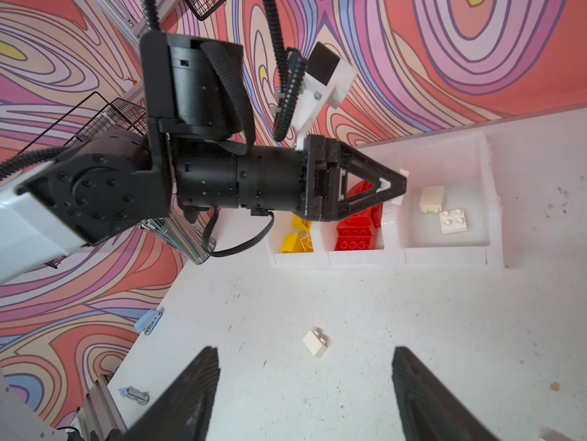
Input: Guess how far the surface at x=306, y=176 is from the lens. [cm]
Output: Maybe 21.4 cm.
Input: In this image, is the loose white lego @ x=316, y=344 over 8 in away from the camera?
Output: Yes.
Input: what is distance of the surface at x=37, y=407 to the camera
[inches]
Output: The depth is 23.3 in.
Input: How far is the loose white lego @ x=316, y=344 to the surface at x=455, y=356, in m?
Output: About 0.178 m.
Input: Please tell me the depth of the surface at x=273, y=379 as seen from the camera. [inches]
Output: Roughly 15.3 in.
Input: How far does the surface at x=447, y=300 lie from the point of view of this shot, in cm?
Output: The depth is 31.3 cm.
